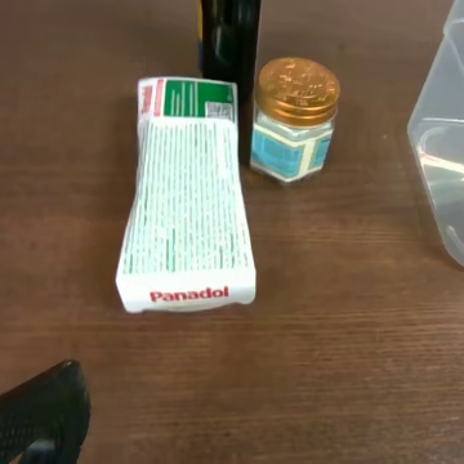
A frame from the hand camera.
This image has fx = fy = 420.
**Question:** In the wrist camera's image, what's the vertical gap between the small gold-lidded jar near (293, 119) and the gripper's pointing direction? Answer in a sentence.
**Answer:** Move 35 millimeters up.

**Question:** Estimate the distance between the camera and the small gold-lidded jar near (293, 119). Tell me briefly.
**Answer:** 188 millimeters, roughly.

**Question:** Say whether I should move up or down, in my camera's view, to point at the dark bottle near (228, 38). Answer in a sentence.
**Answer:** The answer is up.

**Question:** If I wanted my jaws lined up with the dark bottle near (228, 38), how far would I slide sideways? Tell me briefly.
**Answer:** Maybe 33 millimeters to the left.

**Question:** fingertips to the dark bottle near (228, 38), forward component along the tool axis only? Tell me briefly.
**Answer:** 167 millimeters along the approach axis.

